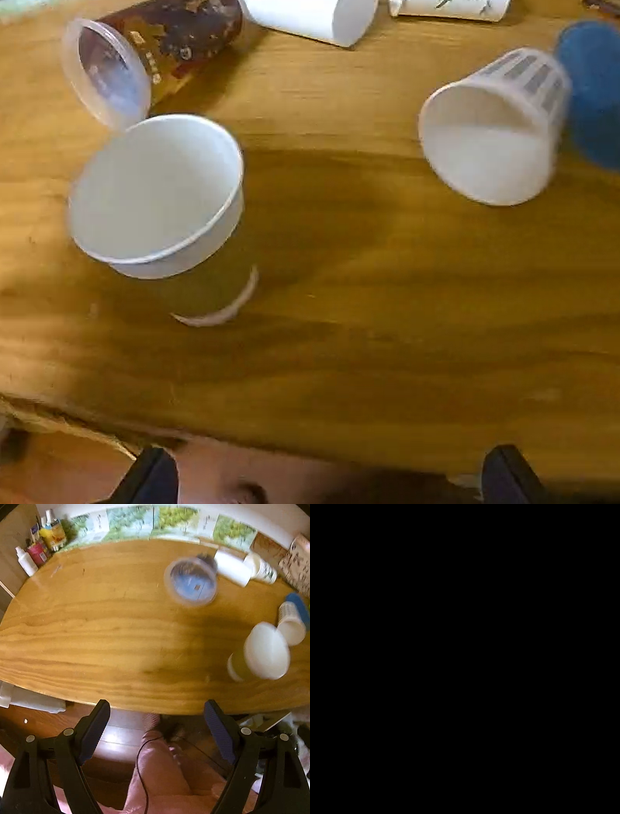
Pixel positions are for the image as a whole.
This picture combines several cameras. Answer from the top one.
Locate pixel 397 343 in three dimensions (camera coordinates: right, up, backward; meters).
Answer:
(0.041, -0.042, -0.217)

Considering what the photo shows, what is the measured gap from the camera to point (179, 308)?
0.210 meters

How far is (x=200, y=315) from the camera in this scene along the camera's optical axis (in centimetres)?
22.1

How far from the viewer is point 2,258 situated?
272mm

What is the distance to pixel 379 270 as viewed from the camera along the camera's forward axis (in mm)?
238

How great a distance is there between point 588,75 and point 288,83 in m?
0.195

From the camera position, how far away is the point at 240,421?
20.5cm

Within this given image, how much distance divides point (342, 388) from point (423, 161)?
14.0 cm

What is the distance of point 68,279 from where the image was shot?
25.6 centimetres

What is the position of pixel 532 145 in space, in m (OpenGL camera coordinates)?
(0.105, 0.054, -0.209)

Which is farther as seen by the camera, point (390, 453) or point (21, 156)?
point (21, 156)

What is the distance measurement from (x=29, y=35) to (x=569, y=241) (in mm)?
554

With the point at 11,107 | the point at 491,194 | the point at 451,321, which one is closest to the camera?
the point at 451,321

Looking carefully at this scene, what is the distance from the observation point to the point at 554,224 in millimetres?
243

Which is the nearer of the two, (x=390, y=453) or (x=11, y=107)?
(x=390, y=453)

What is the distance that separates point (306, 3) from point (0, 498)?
3.953ft

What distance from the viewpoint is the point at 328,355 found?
218mm

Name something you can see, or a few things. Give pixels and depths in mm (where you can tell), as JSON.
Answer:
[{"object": "checked cup", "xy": [496, 135], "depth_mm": 223}, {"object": "wooden table", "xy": [403, 337], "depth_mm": 218}, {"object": "blue cup", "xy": [616, 104], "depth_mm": 219}, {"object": "clear-lidded dark printed cup", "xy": [155, 50]}, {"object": "white cup", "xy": [310, 3], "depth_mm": 300}]
